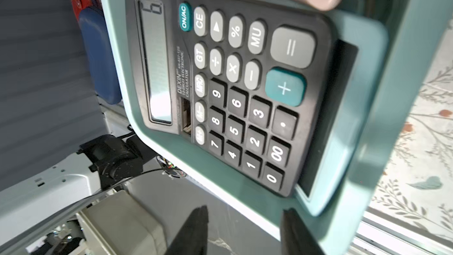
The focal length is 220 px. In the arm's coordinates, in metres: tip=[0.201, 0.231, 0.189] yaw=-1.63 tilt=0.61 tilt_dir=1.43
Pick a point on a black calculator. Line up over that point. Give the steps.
Black calculator: at (230, 59)
Where the gripper would land: (296, 153)
Error right in the image ~ -0.049 m
Error up in the image ~ 0.048 m
Image right, in the arm's axes = (cos(yaw), sin(yaw)) = (cos(-1.63), sin(-1.63)) = (-0.059, -0.998)
Image up, in the arm's axes = (-sin(yaw), cos(yaw)) = (0.998, -0.059)
Move = error right * image right + error up * image up = -0.049 * (-0.059, -0.998) + 0.048 * (0.998, -0.059) = (0.051, 0.046) m
New position = tip + move = (0.201, 0.231) + (0.051, 0.046) = (0.252, 0.277) m
Distance to move = sqrt(0.051**2 + 0.046**2) = 0.069 m
Already lined up (within 0.02 m)? 0.069 >= 0.02, so no
